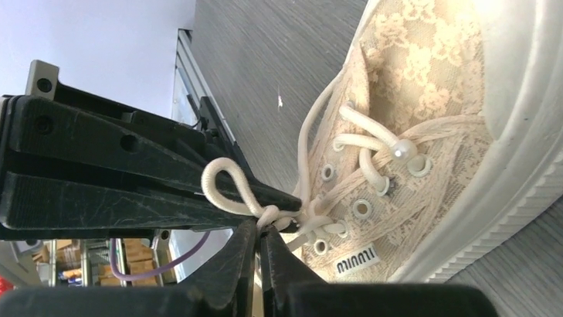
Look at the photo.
The off-center distance of the shoe at (452, 146) from the gripper centerline is 6.7 centimetres to the right.
